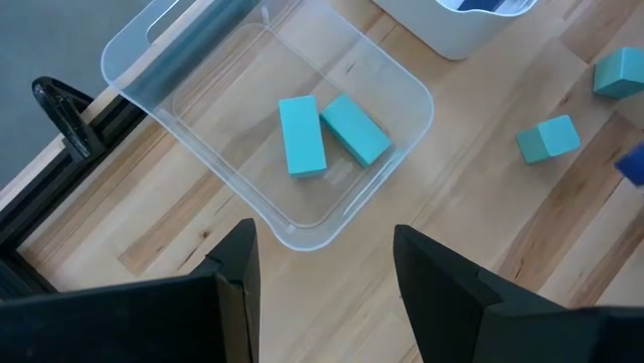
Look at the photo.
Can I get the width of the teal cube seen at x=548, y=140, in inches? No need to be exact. 1
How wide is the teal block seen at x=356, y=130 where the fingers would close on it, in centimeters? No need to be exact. 3
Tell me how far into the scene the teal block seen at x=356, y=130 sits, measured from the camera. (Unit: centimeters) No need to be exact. 28
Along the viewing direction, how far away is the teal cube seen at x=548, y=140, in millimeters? 267
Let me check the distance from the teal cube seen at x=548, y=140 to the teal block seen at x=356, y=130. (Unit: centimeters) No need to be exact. 16
